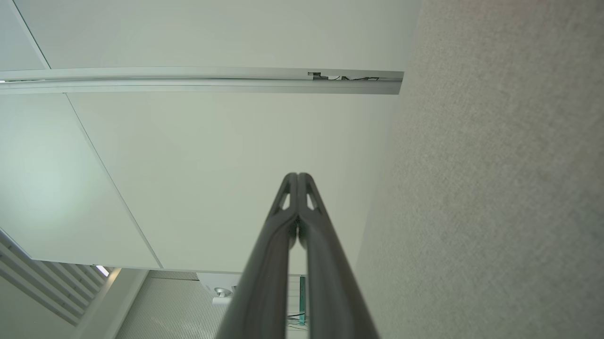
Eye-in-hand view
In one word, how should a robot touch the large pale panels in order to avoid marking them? Gently
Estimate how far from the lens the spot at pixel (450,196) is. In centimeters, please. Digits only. 21
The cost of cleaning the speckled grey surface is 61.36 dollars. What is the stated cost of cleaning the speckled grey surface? The stated cost of cleaning the surface is 61.36 dollars.
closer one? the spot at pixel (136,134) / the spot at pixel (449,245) spot at pixel (449,245)
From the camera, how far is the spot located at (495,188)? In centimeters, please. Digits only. 16
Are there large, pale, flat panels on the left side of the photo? Yes, there are
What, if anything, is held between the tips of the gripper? Nothing
